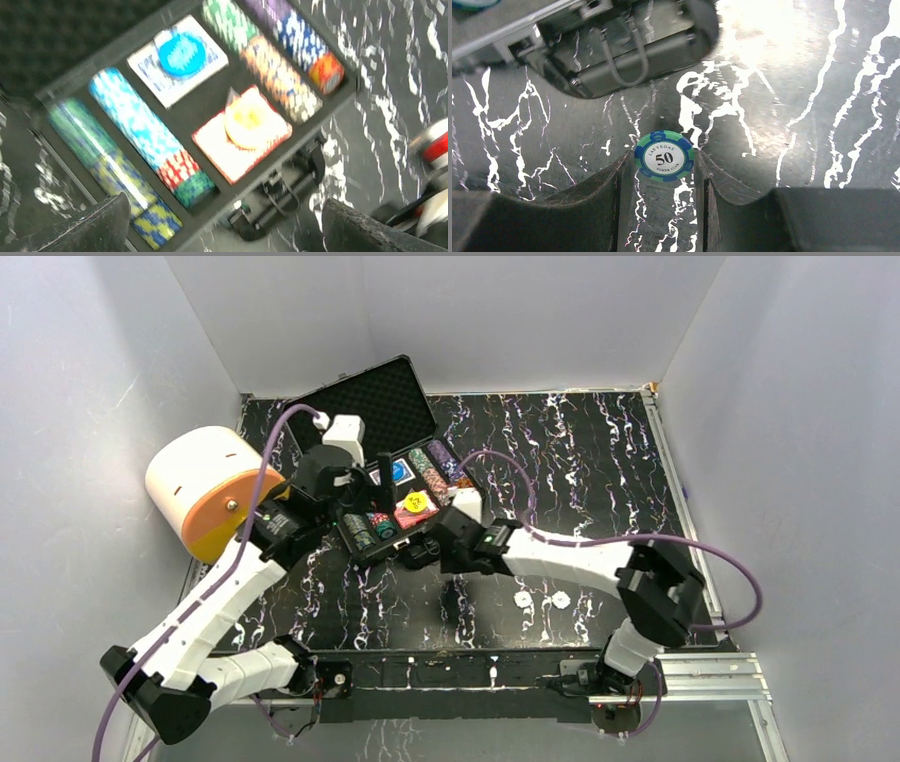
Question: hand lined up w/ the white card deck at (208, 63) to within 4.1 cm?
Answer: No.

Question: Sideways move to line up with the yellow button at (247, 123), please.
Answer: Right 2.2 cm.

Question: How far must the jaws travel forward to reach the level of the white card deck at (208, 63)?
Answer: 23.3 cm.

